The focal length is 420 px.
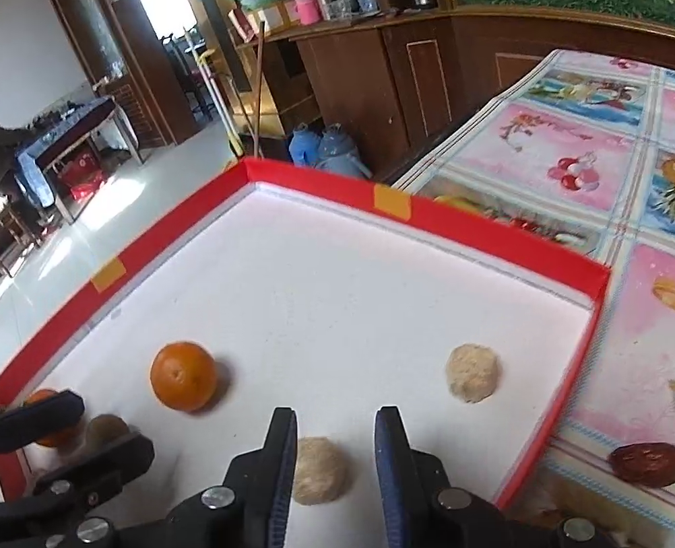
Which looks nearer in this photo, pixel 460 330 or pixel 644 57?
pixel 460 330

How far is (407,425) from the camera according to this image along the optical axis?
15.6cm

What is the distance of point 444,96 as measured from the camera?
4.413 ft

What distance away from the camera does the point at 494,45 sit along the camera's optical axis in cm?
111.3

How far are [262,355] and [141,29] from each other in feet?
12.272

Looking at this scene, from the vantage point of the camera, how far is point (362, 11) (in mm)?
1348

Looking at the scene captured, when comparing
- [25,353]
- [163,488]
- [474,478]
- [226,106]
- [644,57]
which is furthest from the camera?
[226,106]

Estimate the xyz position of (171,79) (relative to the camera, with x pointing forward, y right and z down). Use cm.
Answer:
(318.0, -144.5, -176.0)

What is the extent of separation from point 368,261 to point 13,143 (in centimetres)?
373.7

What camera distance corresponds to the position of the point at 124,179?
3.257m

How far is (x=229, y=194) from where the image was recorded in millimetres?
304

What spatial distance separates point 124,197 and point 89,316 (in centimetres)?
308.5

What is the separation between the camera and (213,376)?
0.176 metres

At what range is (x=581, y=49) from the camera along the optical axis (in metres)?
0.911

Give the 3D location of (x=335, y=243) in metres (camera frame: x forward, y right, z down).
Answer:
(0.246, -0.001, -0.018)

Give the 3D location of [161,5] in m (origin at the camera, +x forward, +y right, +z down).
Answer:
(2.994, -1.590, -2.539)

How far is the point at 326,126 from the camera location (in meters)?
1.701

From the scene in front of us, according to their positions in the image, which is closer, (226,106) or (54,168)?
(226,106)

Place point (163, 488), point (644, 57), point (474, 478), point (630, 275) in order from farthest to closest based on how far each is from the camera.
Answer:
point (644, 57)
point (630, 275)
point (163, 488)
point (474, 478)

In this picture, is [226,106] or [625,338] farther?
[226,106]

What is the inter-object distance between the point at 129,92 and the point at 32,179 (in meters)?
1.207

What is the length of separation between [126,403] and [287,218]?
0.156m

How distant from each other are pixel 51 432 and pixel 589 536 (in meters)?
0.213
